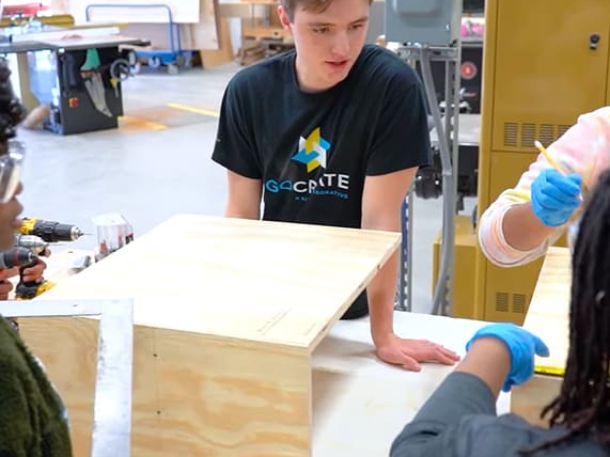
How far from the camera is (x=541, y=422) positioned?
880 mm

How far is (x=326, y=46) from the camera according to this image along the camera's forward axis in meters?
1.56

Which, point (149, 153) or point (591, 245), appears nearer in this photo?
point (591, 245)

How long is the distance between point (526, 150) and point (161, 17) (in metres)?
6.35

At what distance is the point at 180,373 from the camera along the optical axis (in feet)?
3.60

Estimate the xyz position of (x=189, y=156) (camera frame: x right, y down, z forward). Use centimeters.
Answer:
(-76, -48, 537)

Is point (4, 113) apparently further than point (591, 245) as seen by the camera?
Yes

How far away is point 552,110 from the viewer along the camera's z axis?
2.66 meters

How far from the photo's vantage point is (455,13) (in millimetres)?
2537

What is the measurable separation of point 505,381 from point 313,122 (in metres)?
0.86

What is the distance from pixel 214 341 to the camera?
1.05m

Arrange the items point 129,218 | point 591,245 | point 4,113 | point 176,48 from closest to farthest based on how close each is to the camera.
1. point 591,245
2. point 4,113
3. point 129,218
4. point 176,48

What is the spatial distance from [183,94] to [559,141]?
20.8 feet

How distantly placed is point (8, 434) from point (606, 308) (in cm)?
51

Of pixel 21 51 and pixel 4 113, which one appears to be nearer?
pixel 4 113

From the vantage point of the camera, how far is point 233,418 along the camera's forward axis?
1.09 m

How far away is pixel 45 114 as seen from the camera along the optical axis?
6190 mm

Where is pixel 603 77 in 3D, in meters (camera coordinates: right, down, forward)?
(0.99, -0.50, 2.61)

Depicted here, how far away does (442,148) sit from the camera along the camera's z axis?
8.59 feet

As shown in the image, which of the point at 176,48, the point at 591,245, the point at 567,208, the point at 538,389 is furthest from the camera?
the point at 176,48

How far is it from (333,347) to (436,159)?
1.32 meters

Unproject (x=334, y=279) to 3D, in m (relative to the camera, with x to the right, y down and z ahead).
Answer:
(0.05, 0.08, 1.22)

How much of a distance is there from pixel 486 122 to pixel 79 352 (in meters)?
1.91
